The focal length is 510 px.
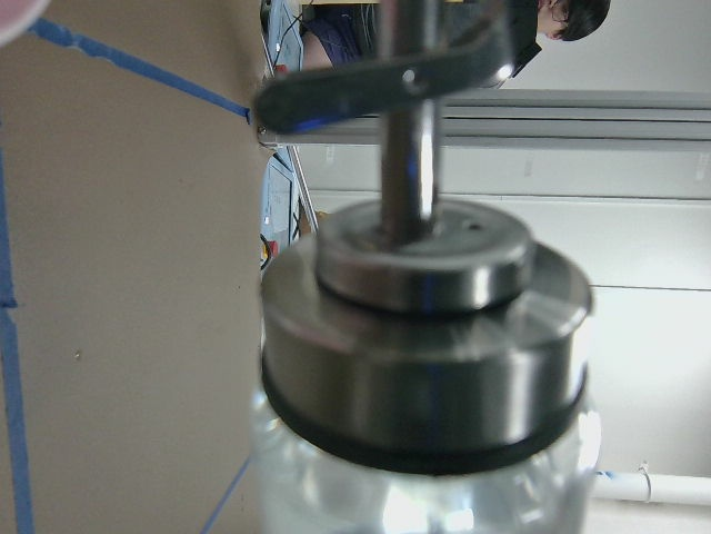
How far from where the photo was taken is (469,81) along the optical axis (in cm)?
17.2

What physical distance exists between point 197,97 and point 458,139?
27.7 cm

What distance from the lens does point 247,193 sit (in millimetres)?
570

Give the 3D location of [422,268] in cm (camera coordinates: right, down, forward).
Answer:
(2.4, 0.1, 18.5)

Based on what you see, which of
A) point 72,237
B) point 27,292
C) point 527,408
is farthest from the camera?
point 72,237

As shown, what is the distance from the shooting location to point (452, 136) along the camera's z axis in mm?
558

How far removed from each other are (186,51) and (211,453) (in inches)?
14.20

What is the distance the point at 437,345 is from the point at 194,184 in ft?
1.04

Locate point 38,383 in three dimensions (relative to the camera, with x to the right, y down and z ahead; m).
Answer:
(-0.157, 0.058, 0.253)

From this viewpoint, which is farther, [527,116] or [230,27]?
[527,116]

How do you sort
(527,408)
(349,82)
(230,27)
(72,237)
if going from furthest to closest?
(230,27) > (72,237) > (527,408) > (349,82)

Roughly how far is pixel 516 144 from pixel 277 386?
44.5 centimetres

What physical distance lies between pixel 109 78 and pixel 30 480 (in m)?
0.22

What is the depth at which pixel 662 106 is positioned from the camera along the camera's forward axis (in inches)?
21.18

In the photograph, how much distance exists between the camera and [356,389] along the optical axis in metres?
0.17

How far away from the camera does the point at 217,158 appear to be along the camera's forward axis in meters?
0.48

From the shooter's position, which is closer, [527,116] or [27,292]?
[27,292]

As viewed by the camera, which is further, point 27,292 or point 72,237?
point 72,237

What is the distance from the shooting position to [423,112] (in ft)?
0.60

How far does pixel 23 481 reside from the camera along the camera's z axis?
0.24m

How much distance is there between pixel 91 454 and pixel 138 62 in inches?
9.62

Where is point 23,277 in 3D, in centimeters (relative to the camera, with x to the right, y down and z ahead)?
(-15.6, 0.6, 24.0)

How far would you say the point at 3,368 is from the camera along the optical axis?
0.756 feet
